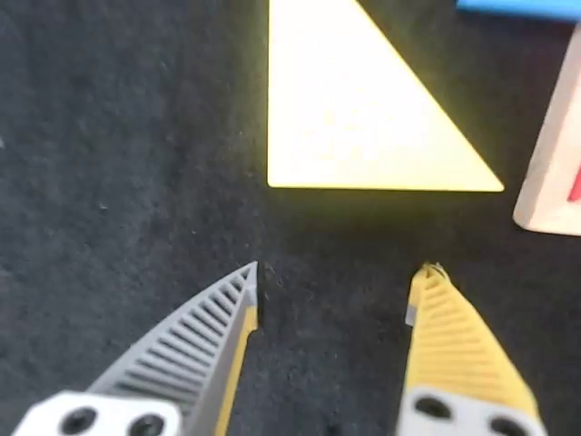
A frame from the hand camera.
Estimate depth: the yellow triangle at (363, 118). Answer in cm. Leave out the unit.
11.8
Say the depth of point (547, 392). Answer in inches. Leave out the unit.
6.4
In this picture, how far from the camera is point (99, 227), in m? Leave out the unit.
0.135
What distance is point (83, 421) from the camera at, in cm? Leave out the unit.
7.1
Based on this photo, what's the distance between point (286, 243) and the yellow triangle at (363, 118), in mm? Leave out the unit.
48
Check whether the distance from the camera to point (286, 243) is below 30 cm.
yep
